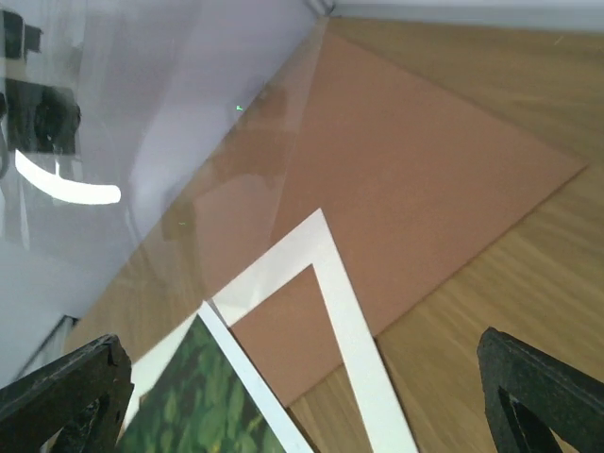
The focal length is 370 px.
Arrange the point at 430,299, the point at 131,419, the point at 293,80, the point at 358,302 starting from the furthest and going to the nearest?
the point at 293,80
the point at 131,419
the point at 358,302
the point at 430,299

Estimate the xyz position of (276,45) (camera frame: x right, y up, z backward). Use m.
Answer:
(-0.043, 0.297, -0.599)

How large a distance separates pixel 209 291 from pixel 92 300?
1.438ft

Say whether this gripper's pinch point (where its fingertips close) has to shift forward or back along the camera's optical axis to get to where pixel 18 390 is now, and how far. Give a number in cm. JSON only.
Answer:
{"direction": "back", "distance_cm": 3.1}

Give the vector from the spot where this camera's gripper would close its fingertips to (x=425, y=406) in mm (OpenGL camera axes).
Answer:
(64, -62, -100)

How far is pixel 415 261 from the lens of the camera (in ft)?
0.791

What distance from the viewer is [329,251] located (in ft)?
0.975

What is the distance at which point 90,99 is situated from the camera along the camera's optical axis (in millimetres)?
534

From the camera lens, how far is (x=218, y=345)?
1.092 ft

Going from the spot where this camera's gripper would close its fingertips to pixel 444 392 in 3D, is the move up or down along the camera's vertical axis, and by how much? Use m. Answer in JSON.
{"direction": "down", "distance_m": 0.053}

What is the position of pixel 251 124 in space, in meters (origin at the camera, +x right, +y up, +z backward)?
(-0.074, 0.148, -0.525)

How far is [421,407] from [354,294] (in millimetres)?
85

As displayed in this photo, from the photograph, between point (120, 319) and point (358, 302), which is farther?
point (120, 319)

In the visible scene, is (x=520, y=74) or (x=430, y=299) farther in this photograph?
(x=520, y=74)

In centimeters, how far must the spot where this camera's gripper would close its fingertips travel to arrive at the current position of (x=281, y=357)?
19.4

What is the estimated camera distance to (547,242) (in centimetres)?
19.3

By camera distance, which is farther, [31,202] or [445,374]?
[31,202]

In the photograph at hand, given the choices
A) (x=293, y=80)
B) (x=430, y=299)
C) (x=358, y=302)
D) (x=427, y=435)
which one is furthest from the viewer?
(x=293, y=80)

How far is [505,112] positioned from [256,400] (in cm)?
27.1

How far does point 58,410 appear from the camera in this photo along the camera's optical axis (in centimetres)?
6.8

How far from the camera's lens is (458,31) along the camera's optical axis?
1.058 feet

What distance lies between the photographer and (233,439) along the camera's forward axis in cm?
27.1

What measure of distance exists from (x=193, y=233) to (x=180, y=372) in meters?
0.185

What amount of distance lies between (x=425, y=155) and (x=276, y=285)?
161 millimetres

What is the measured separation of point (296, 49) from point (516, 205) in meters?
0.439

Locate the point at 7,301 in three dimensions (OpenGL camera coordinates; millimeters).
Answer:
(-519, -129, -640)

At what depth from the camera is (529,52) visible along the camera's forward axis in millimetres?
259
